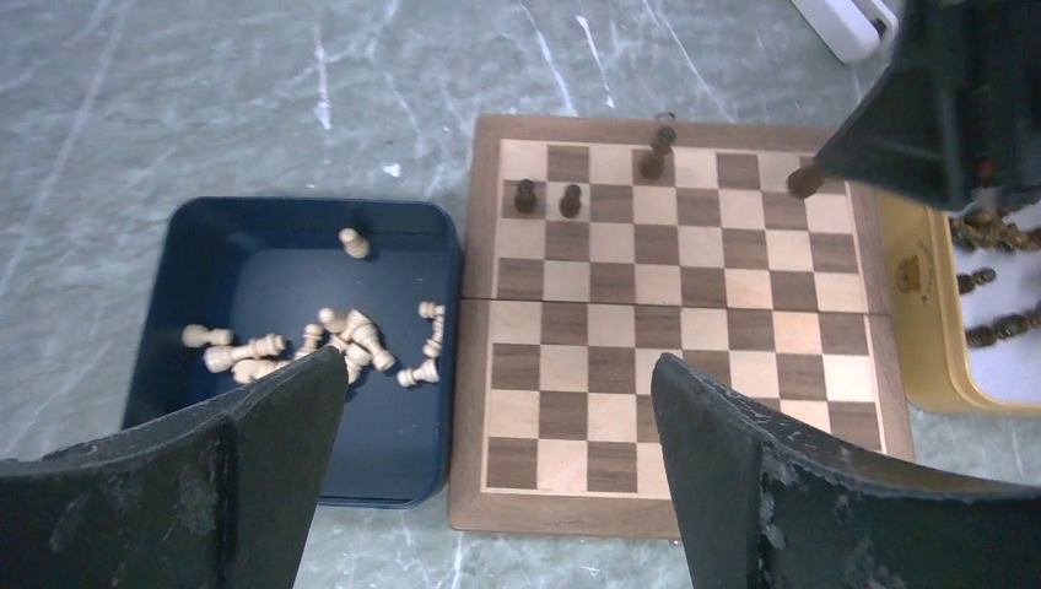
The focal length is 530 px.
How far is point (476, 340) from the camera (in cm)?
34.6
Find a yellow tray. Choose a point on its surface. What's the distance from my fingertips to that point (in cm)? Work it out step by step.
Where the fingertips would meet: at (497, 360), depth ~ 14.9 cm
Yellow tray: at (942, 387), depth ~ 32.9 cm
Forward = object depth - fingertip depth = 32.9 - 14.9 = 18.0 cm
Right of the fingertips ~ 27.1 cm
Down from the fingertips ~ 3.8 cm
Total distance = sqrt(forward**2 + right**2 + down**2) = sqrt(18.0**2 + 27.1**2 + 3.8**2) = 32.8 cm
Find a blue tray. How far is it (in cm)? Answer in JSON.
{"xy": [258, 266], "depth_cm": 38.4}
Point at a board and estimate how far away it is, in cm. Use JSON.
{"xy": [721, 273], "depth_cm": 35.9}
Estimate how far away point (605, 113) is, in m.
0.423
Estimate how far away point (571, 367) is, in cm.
34.1
